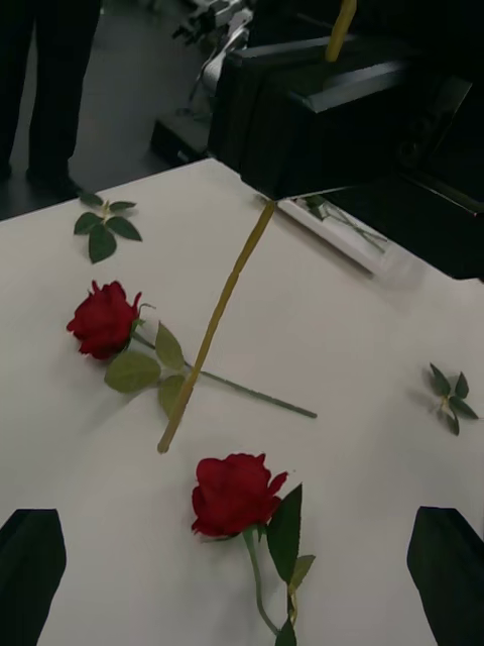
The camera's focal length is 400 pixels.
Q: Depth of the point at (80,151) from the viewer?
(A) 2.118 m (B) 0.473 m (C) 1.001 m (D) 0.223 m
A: A
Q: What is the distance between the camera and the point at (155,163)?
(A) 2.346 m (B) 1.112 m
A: A
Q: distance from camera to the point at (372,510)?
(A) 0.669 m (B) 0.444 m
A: B
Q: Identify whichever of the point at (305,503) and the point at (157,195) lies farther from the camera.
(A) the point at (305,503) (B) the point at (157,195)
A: B
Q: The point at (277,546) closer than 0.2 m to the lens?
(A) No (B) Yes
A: A
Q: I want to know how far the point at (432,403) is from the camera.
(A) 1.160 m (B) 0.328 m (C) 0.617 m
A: C
